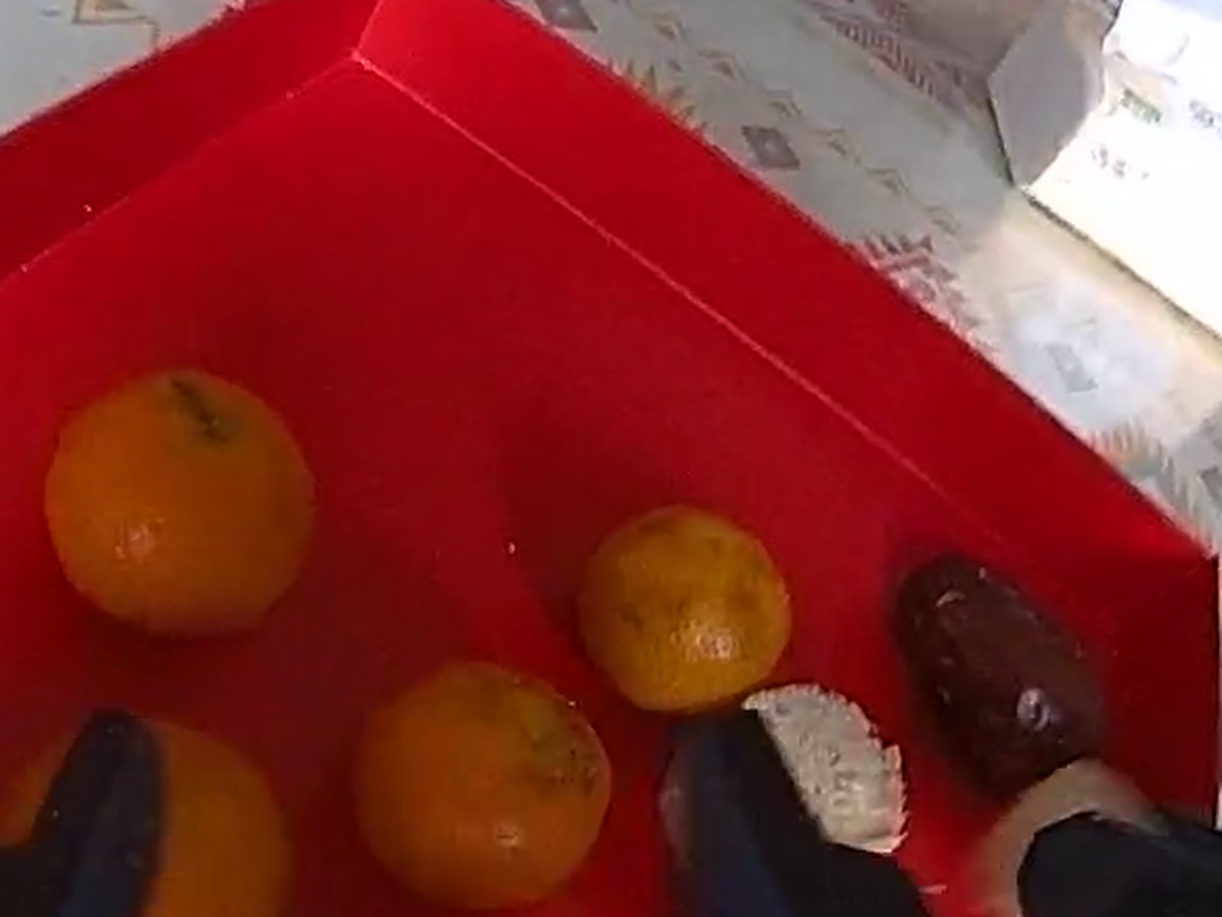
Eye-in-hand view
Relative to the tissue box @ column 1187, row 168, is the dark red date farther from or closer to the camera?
Closer.
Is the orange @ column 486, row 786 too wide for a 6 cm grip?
No.
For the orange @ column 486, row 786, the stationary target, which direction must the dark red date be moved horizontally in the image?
Left.
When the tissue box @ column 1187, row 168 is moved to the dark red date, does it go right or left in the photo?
Left.
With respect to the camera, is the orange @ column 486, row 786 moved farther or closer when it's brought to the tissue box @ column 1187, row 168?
Farther.
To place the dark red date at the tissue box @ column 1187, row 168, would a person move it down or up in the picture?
Up.
